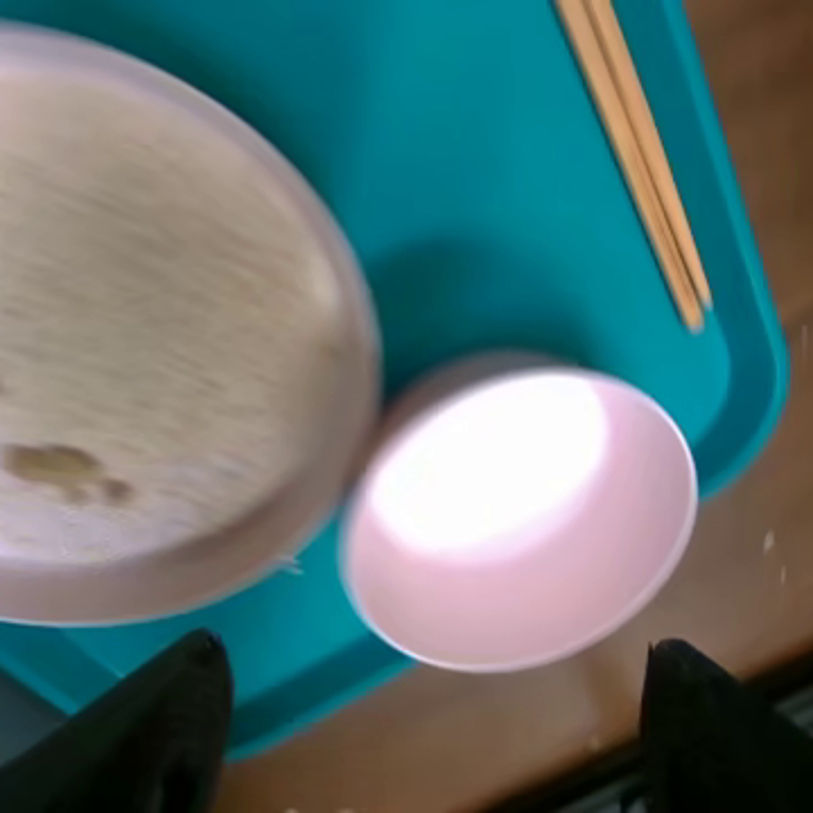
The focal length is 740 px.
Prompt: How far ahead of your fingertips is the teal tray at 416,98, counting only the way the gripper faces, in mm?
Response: 155 millimeters

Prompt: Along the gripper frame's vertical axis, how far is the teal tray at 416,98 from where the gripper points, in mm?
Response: up: 60 millimeters

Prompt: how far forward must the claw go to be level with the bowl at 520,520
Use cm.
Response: 16.0 centimeters

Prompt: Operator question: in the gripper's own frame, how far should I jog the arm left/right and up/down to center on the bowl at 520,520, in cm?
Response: right: 3.0 centimeters, down: 8.8 centimeters

